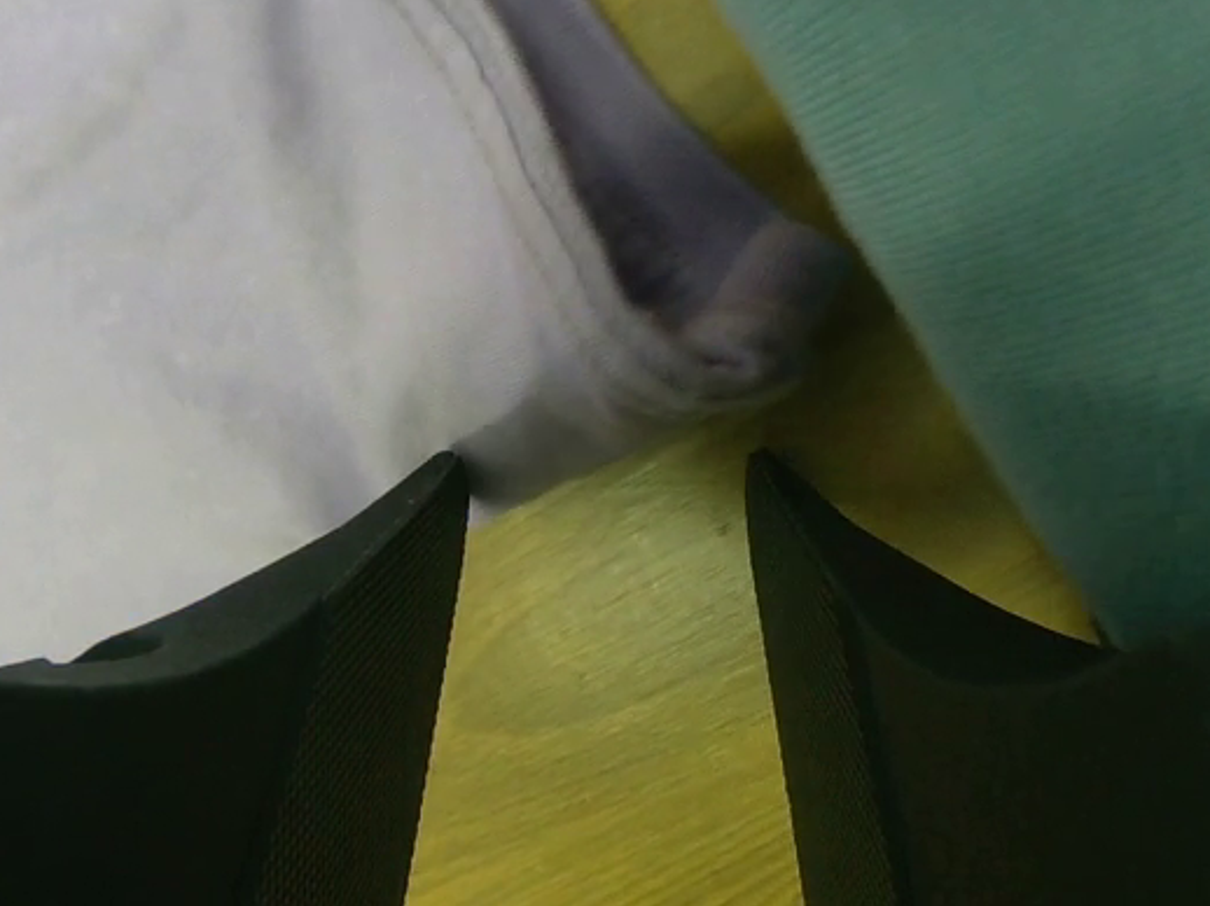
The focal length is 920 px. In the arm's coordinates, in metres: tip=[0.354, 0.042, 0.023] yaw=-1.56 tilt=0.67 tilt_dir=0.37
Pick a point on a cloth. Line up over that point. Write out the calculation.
Cloth: pixel (246, 244)
Spot straight below the gripper: (611, 464)
Gap right in the image: about -0.067 m
Gap up in the image: about 0.036 m
Image right, in the arm's axes = (cos(yaw), sin(yaw)) = (cos(-1.56), sin(-1.56)) = (0.011, -1.000)
Image up, in the arm's axes = (-sin(yaw), cos(yaw)) = (1.000, 0.011)
Move = gap right * image right + gap up * image up = -0.067 * (0.011, -1.000) + 0.036 * (1.000, 0.011) = (0.035, 0.067) m
Target = tip + move = (0.354, 0.042) + (0.035, 0.067) = (0.389, 0.109) m
Distance to move = sqrt(0.035^2 + 0.067^2) = 0.076 m
Lined up to begin with (within 0.02 m)? 0.076 >= 0.02, so no
